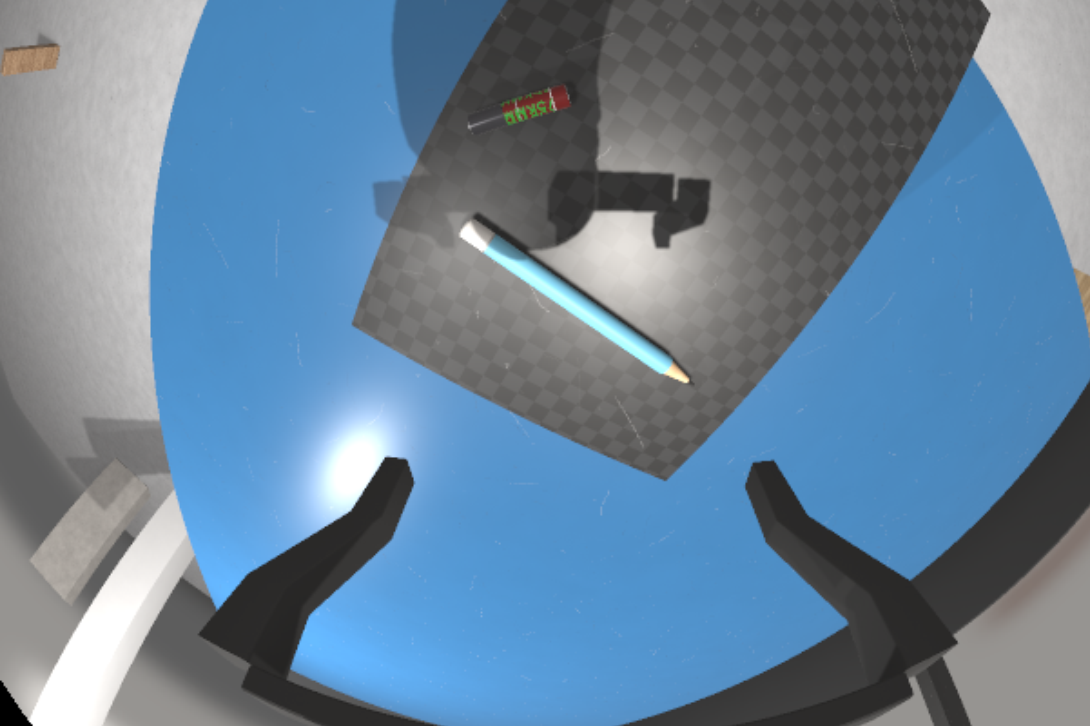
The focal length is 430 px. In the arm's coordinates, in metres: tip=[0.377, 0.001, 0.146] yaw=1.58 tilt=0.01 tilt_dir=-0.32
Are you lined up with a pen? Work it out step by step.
Pen: at (570, 298)
Spot straight below the gripper: (581, 310)
Offset right in the image ≈ -0.006 m
Offset up in the image ≈ 0.005 m
Image right, in the arm's axes = (cos(yaw), sin(yaw)) = (cos(1.58), sin(1.58)) = (-0.009, 1.000)
Image up, in the arm's axes = (-sin(yaw), cos(yaw)) = (-1.000, -0.009)
Move = offset right * image right + offset up * image up = -0.006 * (-0.009, 1.000) + 0.005 * (-1.000, -0.009) = (-0.005, -0.006) m
Goal = tip + move = (0.377, 0.001) + (-0.005, -0.006) = (0.372, -0.005) m
Length of the move = sqrt((-0.005)^2 + (-0.006)^2) = 0.008 m
Lined up (within 0.02 m)? 0.008 < 0.02, so yes
